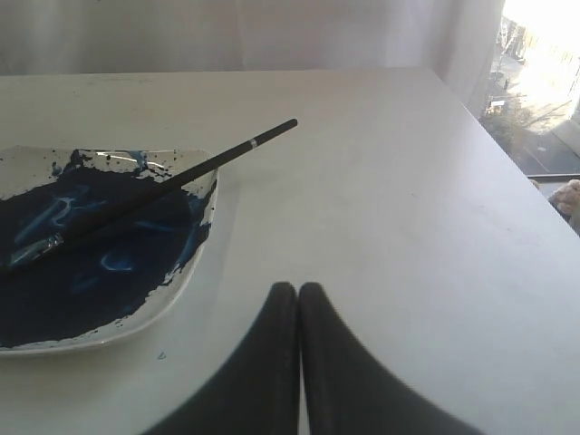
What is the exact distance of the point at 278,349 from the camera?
0.277 feet

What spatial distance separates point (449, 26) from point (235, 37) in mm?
366

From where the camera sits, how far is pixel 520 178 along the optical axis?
45.6cm

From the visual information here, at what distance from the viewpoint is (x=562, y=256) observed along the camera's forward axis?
0.363m

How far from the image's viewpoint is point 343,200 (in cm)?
42.5

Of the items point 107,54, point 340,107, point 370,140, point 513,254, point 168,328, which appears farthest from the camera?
point 107,54

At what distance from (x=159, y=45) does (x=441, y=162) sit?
0.517m

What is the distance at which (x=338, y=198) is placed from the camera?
1.409 ft

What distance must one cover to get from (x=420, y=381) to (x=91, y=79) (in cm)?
62.6

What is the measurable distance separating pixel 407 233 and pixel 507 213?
0.329 ft

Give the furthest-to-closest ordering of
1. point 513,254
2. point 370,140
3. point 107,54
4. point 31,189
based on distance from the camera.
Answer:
point 107,54 > point 370,140 > point 31,189 > point 513,254

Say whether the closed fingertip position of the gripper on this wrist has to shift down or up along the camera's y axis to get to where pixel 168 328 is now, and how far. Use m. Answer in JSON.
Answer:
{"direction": "down", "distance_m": 0.055}

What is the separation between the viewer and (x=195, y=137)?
52.9cm

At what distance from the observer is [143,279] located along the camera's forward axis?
1.100ft

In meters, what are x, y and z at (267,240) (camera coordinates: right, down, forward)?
(-0.018, 0.036, 0.381)

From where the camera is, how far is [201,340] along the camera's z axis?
0.299m

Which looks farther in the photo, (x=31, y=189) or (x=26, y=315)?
(x=31, y=189)

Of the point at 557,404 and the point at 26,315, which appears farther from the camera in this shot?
the point at 26,315

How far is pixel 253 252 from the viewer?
1.209ft

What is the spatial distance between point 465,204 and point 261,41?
0.487m

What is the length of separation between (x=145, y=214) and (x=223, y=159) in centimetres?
8.6

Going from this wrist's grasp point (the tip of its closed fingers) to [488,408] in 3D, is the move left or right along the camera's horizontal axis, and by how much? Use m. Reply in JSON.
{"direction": "right", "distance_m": 0.114}

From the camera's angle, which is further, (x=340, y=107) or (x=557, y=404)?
(x=340, y=107)

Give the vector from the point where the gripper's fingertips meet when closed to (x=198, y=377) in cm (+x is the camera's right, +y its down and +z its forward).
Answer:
(-5.7, 7.7, 15.8)

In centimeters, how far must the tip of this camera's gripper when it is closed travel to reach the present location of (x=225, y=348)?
19.1

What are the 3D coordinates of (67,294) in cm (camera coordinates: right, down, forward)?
(-16.0, 7.0, 32.5)

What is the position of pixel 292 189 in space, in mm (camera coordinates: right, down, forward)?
(3, -9, 441)
